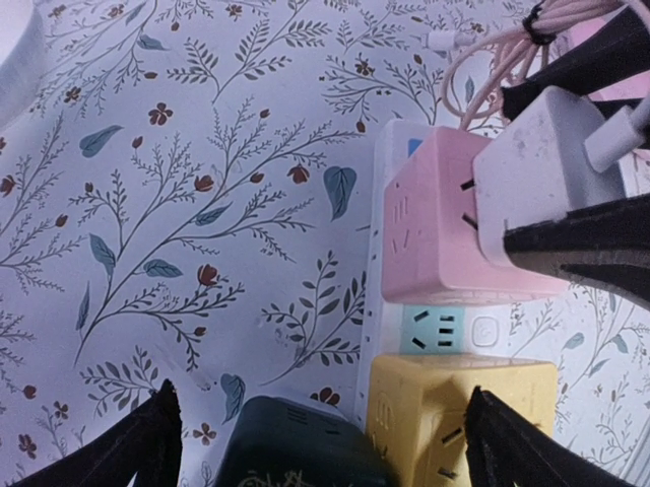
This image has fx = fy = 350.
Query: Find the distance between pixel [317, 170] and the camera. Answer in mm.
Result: 201mm
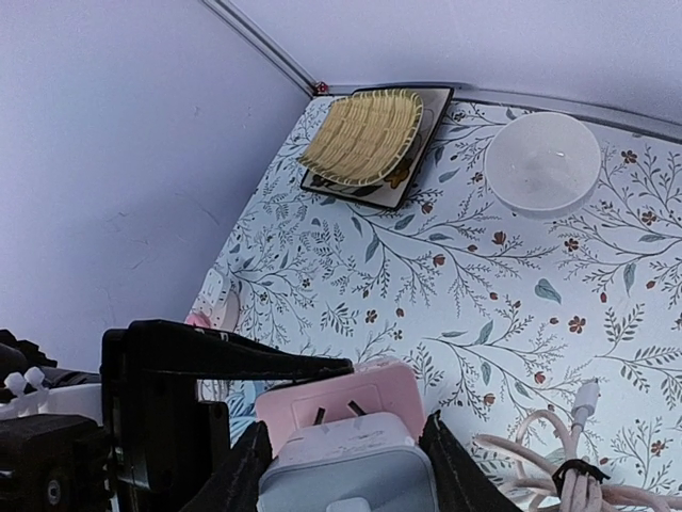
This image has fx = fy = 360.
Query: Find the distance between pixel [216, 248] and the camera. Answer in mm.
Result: 767mm
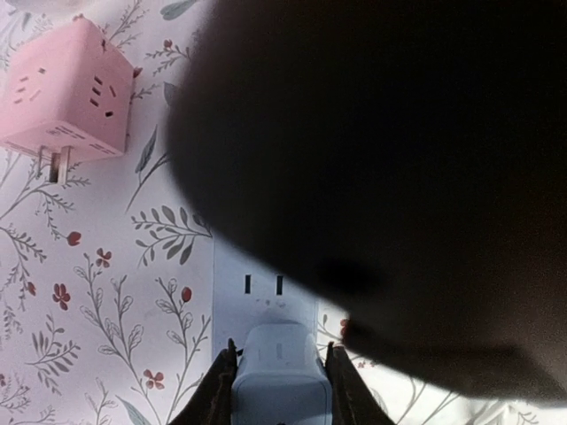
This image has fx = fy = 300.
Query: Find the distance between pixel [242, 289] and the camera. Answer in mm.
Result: 113mm
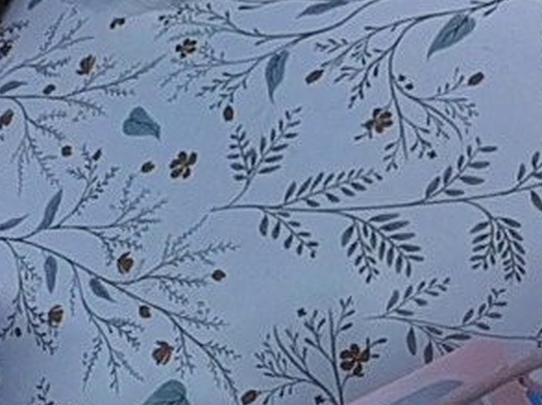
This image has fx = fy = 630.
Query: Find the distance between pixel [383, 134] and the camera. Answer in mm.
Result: 294mm
